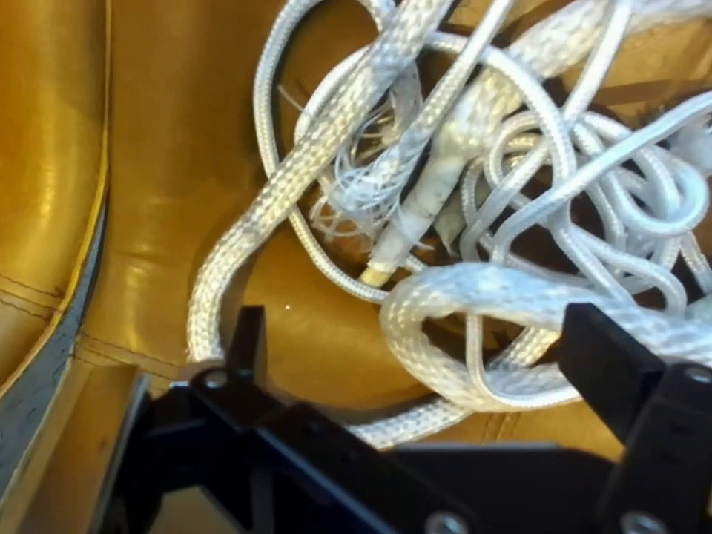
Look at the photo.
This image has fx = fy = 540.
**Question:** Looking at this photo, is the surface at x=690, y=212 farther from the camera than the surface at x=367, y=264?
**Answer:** No

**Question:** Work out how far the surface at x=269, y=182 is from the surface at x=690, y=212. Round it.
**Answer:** 15 cm

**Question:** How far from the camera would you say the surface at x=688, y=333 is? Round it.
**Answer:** 19 cm

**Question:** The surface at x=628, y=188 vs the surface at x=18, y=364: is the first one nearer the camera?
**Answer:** Yes

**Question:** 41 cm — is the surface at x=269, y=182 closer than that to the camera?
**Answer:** Yes

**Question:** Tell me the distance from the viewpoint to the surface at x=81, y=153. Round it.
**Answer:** 24 cm

